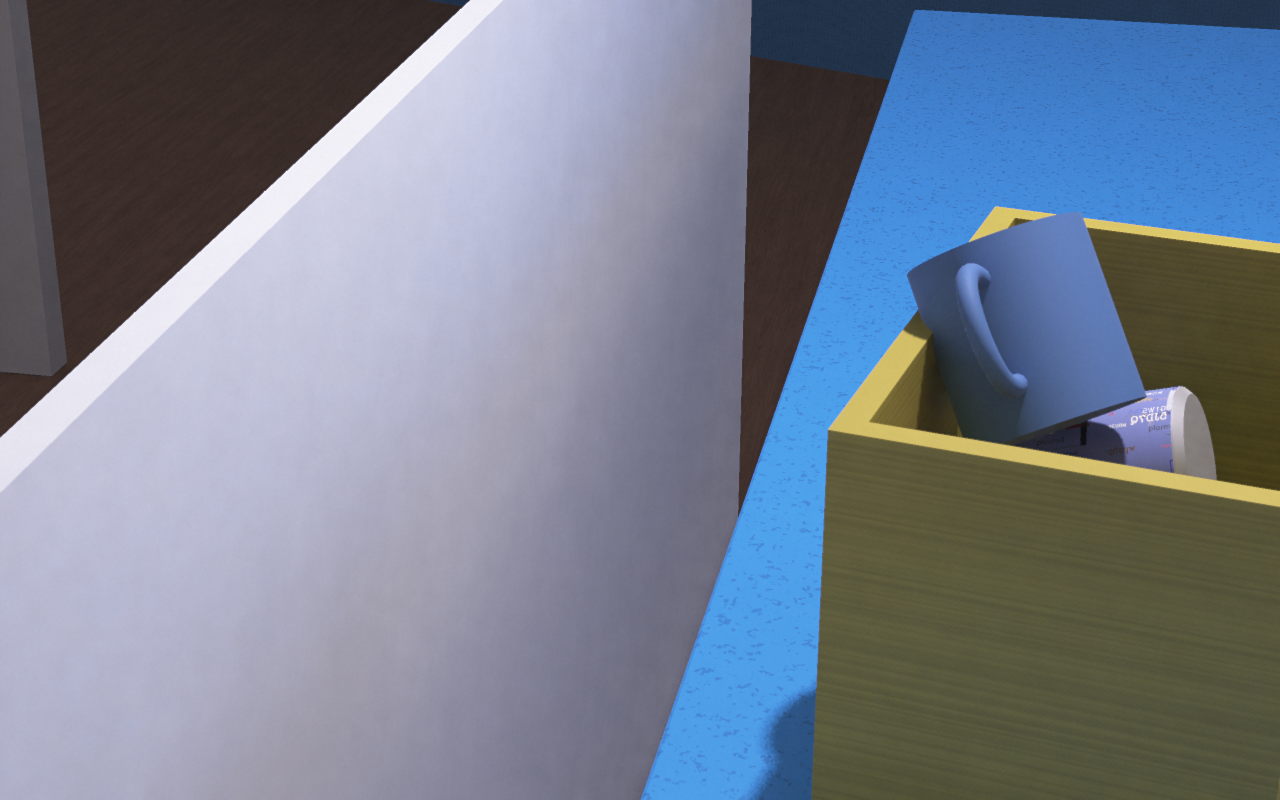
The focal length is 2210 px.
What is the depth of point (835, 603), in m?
0.96
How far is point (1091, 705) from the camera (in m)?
0.93
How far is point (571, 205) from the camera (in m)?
1.64
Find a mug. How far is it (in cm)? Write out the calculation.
Location: (1026, 331)
Endpoints: (990, 234), (1059, 429)
Span in the image = sqrt((1059 - 990)**2 + (429 - 234)**2) = 207 px
Actual span ~ 9.3 cm
Depth = focal length * actual span / span in the image = 2210 * 9.3 / 207 = 99.3 cm
